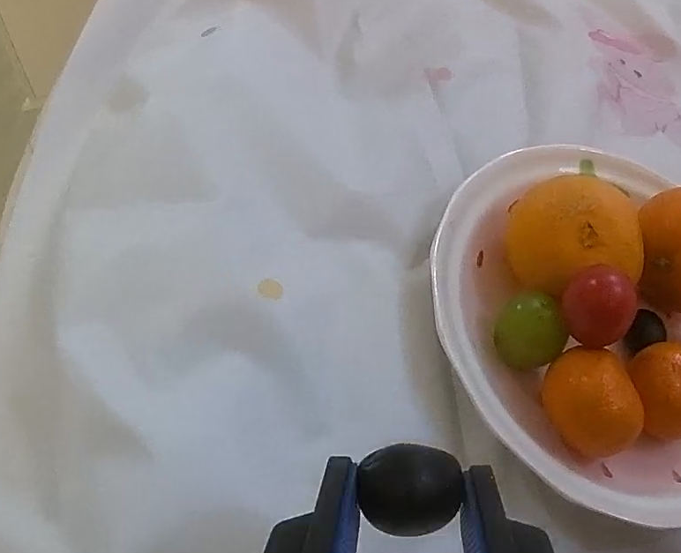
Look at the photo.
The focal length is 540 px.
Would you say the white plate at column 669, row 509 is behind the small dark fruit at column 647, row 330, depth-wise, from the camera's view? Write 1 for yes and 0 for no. 0
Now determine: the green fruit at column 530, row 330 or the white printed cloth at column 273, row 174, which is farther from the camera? the white printed cloth
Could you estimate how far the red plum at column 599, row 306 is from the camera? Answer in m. 0.181 m
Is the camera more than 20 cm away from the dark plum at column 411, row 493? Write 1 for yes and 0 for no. 0
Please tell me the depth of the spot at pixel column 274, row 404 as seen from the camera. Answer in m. 0.192 m
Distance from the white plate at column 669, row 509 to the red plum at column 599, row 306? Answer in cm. 8.5 cm
